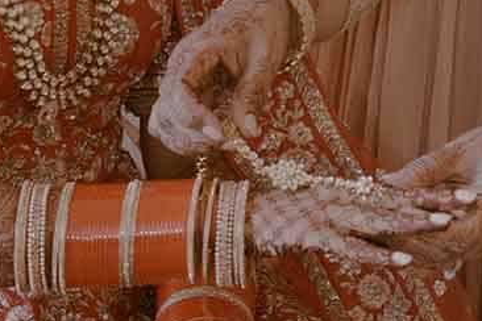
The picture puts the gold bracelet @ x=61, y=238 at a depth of 1118 mm.
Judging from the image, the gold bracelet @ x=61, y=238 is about 67 mm long.
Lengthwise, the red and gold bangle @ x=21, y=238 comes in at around 67 mm.
